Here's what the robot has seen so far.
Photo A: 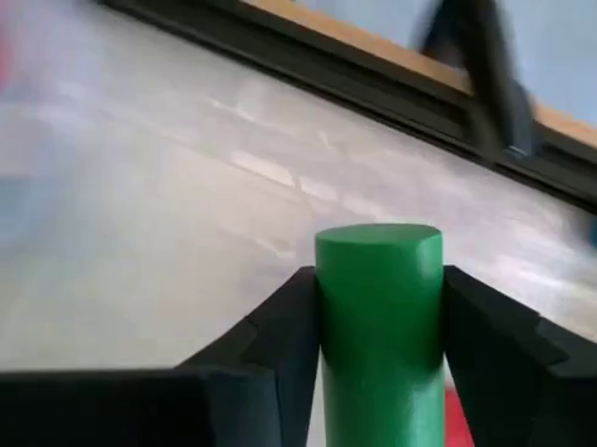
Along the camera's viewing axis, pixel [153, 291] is 0.19 meters out.
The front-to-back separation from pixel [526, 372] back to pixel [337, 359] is 0.03 meters.
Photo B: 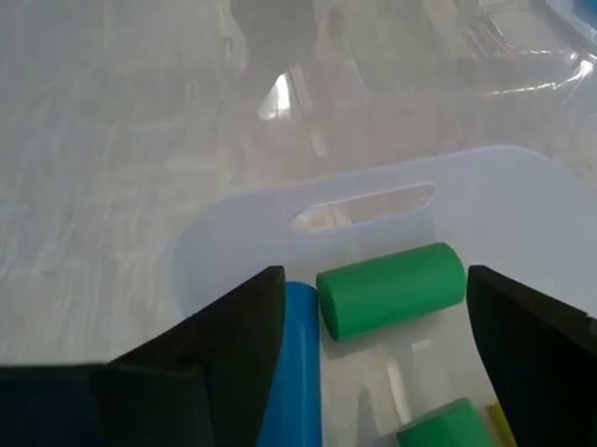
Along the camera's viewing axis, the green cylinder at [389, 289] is 0.16 meters out.
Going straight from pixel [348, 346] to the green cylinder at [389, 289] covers 0.04 meters.
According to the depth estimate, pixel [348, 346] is 0.18 meters from the camera.
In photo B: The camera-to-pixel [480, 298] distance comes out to 0.09 meters.
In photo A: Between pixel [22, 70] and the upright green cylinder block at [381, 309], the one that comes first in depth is the upright green cylinder block at [381, 309].
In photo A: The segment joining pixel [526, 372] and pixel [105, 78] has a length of 0.21 meters.
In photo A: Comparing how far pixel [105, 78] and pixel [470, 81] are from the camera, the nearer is pixel [470, 81].
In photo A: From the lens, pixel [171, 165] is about 0.20 meters away.
